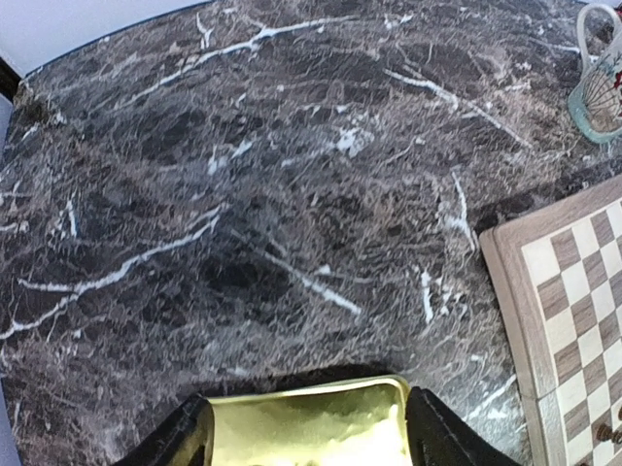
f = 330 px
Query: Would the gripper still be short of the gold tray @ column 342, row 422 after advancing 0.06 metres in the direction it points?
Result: yes
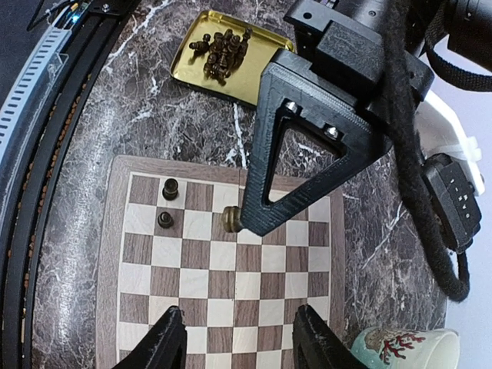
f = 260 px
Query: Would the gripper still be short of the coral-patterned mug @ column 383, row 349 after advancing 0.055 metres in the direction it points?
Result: yes
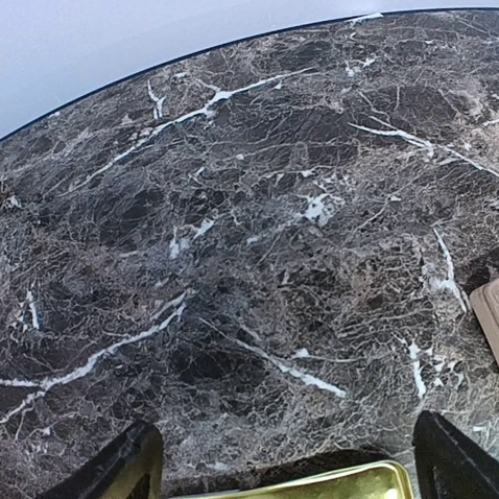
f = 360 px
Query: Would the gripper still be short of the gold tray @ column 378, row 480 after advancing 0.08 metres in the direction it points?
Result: no
